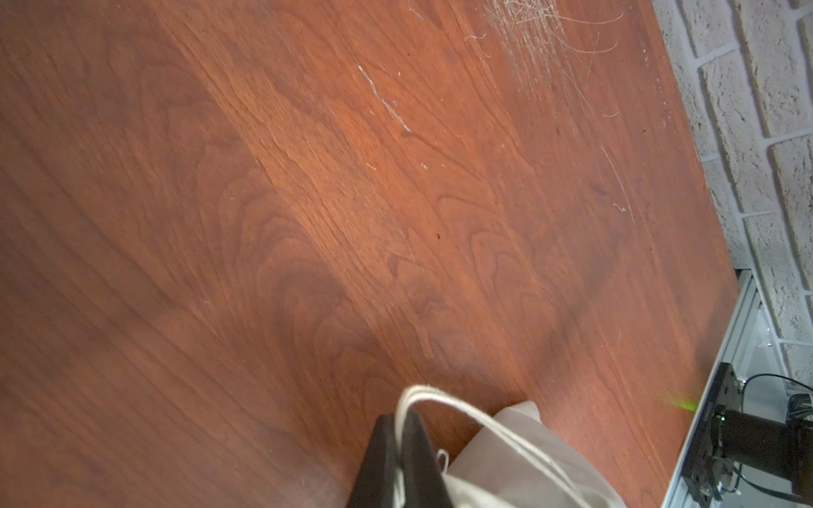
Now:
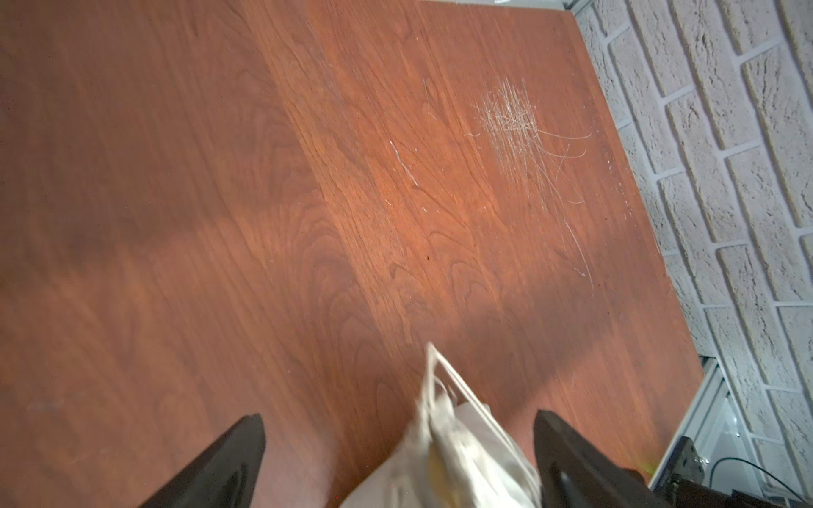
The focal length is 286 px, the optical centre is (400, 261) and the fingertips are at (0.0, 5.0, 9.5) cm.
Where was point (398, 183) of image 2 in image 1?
[381, 132]
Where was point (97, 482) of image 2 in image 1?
out of view
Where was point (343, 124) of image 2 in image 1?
[278, 47]
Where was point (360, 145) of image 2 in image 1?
[312, 81]
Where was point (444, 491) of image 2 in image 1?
out of view
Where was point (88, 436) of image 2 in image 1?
out of view
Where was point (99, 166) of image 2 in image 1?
out of view
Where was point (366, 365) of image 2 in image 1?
[378, 403]
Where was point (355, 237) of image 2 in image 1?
[332, 231]
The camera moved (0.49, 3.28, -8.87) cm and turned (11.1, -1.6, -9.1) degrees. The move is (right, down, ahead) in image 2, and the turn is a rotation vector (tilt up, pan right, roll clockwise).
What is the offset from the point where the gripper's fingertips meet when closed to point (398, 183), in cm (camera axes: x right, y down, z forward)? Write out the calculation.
In image 1: (381, 132)
Lens distortion: small, but non-square pixels can throw off triangulation
Estimated depth ≈ 30.3 cm
Right of the camera ≈ -0.2 cm
Down from the camera ≈ -7.8 cm
Offset = (right, down, depth) − fingertips = (-0.2, -7.8, 30.3) − (0.0, 5.0, 9.5) = (-0.2, -12.8, 20.8) cm
Is that point where the fingertips would close? no
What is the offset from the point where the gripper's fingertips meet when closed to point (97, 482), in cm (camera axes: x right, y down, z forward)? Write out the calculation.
In image 1: out of view, so can't triangulate
Estimated depth ≈ 17.4 cm
Right of the camera ≈ -18.6 cm
Down from the camera ≈ 12.6 cm
Offset = (right, down, depth) − fingertips = (-18.6, 12.6, 17.4) − (0.0, 5.0, 9.5) = (-18.6, 7.6, 7.9) cm
Is that point where the fingertips would close? no
